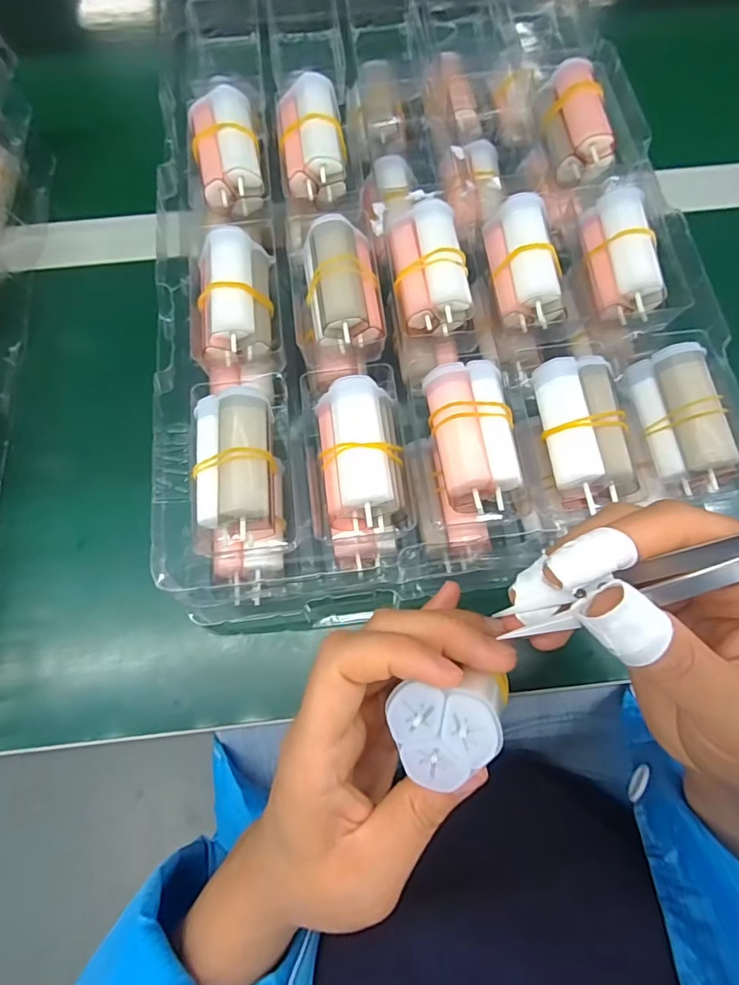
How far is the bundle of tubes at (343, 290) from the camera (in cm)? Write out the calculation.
Endpoints: (326, 214), (352, 348)
Physical size ≈ 7.1 cm
Size in pixels = sqrt((352 - 326)^2 + (348 - 214)^2) = 136 px
Focal length ≈ 500 px
Depth = focal length * physical size / size in pixels = 500 * 7.1 / 136 = 26.1 cm
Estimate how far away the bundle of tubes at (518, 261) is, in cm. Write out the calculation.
Endpoints: (516, 193), (543, 328)
Physical size ≈ 7.2 cm
Size in pixels = sqrt((543 - 516)^2 + (328 - 193)^2) = 138 px
Depth = focal length * physical size / size in pixels = 500 * 7.2 / 138 = 26.1 cm
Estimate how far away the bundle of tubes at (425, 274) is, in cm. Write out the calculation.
Endpoints: (424, 197), (444, 335)
Physical size ≈ 7.3 cm
Size in pixels = sqrt((444 - 424)^2 + (335 - 197)^2) = 139 px
Depth = focal length * physical size / size in pixels = 500 * 7.3 / 139 = 26.3 cm
